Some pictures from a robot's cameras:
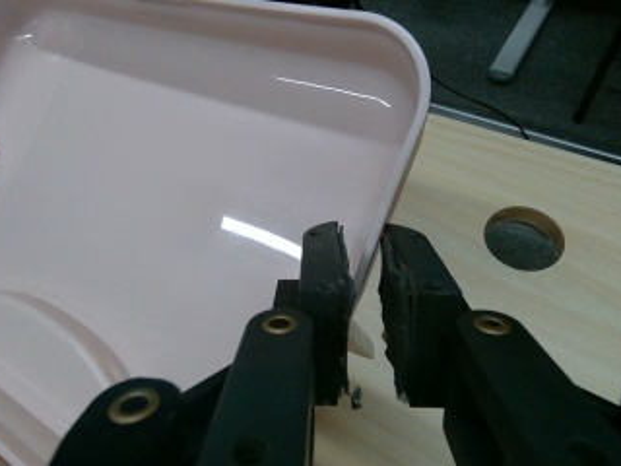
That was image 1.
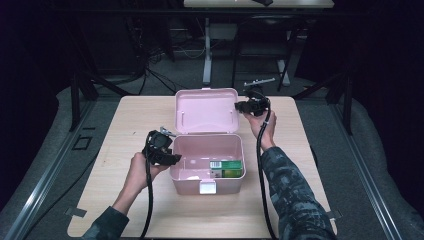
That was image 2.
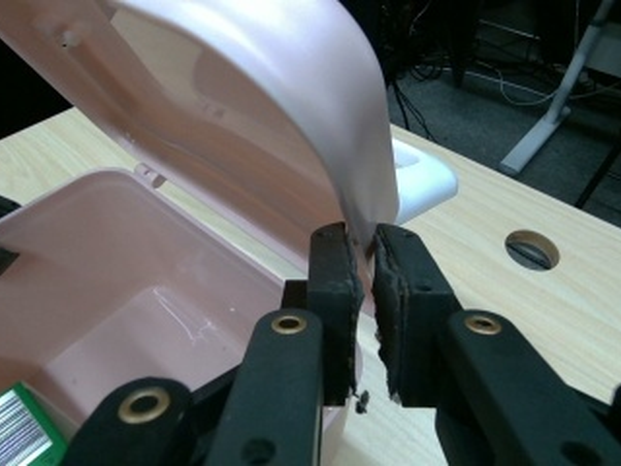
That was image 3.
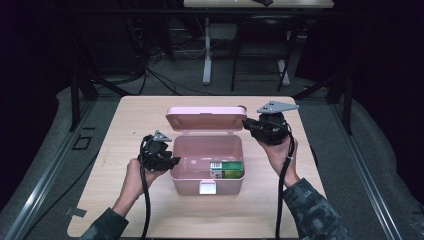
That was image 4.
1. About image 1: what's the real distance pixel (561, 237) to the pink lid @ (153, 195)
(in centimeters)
24.7 centimeters
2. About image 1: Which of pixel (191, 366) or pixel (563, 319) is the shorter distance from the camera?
Pixel (191, 366)
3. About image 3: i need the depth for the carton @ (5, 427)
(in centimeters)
15.9 centimeters
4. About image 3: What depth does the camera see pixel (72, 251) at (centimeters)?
29.2 centimeters
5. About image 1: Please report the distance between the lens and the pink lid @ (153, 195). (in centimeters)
19.3 centimeters
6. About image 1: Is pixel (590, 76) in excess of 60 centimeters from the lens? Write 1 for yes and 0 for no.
1
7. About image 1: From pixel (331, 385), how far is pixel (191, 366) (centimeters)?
10.8 centimeters
